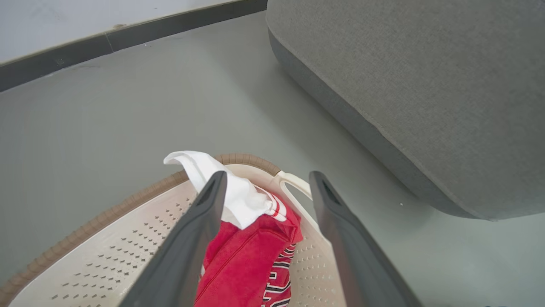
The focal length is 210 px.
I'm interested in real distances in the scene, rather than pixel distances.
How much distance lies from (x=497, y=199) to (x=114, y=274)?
21.23 inches

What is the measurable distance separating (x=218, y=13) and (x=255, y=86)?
27.4 cm

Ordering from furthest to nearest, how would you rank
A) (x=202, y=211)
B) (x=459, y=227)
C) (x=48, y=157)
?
1. (x=459, y=227)
2. (x=48, y=157)
3. (x=202, y=211)

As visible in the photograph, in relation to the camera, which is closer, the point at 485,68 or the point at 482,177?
the point at 485,68

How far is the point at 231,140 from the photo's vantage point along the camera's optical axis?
45.6 cm

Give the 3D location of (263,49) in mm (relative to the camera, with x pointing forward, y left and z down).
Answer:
(629, 26, -299)

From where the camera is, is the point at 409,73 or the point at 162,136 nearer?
the point at 409,73

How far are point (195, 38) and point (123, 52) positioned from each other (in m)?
0.189

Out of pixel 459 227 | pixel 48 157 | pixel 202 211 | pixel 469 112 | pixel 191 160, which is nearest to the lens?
pixel 202 211

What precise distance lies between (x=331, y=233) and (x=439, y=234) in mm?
539

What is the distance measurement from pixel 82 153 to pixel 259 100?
38.0 cm

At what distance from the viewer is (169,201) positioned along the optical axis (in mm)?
244

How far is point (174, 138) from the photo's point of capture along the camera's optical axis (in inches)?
16.93

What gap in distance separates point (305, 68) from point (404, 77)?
0.185 metres

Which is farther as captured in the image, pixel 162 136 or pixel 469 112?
pixel 162 136

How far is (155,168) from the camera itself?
0.392m

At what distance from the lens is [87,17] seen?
1.359 feet

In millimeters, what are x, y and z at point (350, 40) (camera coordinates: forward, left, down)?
(321, -123, -169)

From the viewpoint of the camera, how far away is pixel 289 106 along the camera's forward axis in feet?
1.770

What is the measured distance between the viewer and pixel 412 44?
26.7cm

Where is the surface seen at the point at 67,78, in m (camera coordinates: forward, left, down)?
(0.442, 0.456, -0.157)

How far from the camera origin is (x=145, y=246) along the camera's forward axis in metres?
0.283

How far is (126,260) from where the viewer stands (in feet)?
0.892
